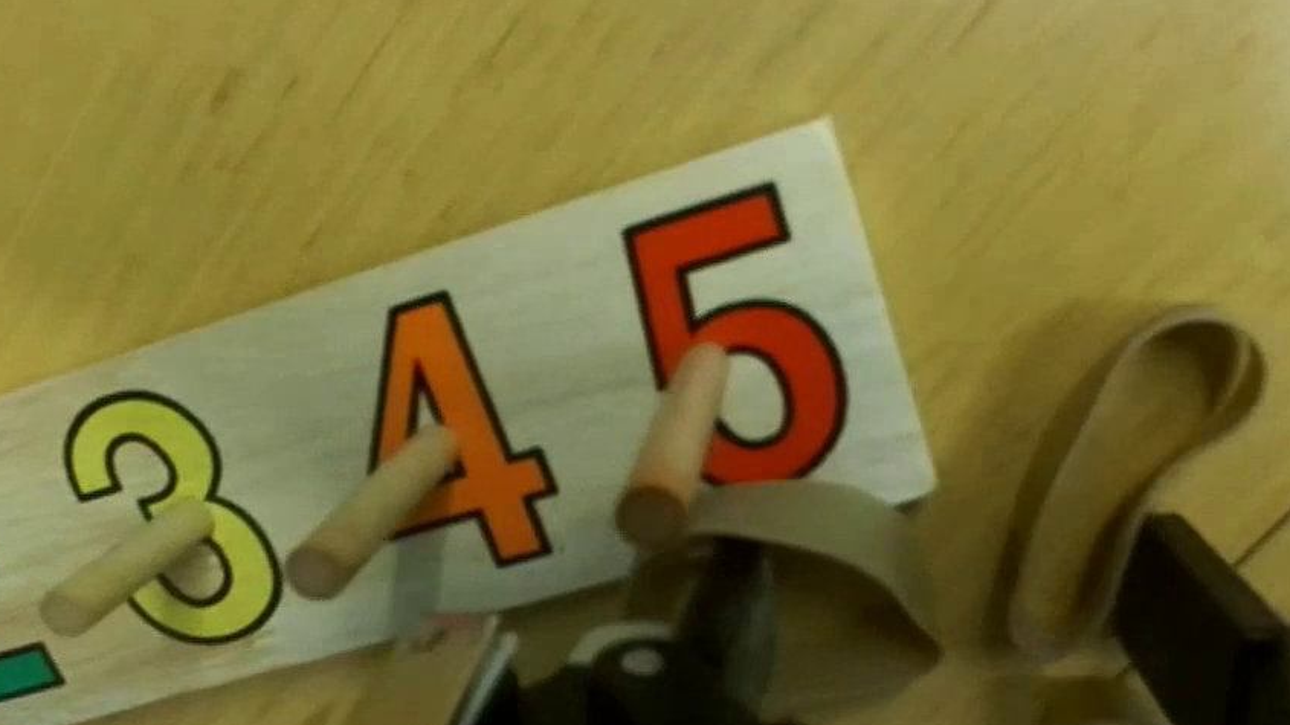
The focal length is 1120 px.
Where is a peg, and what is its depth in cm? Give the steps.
Position in the image: (99, 586)
Edge pixels: (49, 625), (206, 507)
Apparent size = √((206 - 49)² + (625 - 507)²) = 196 px
Physical size ≈ 2.7 cm
Distance = focal length × physical size / apparent size = 1120 × 2.7 / 196 = 15.4 cm
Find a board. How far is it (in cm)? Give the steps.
Position in the image: (513, 335)
Edge pixels: (270, 306), (362, 646)
Apparent size = √((362 - 270)² + (646 - 306)²) = 352 px
Physical size ≈ 5.4 cm
Distance = focal length × physical size / apparent size = 1120 × 5.4 / 352 = 17.2 cm
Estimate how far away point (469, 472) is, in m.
0.165
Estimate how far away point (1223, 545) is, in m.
0.167
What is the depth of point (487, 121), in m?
0.158
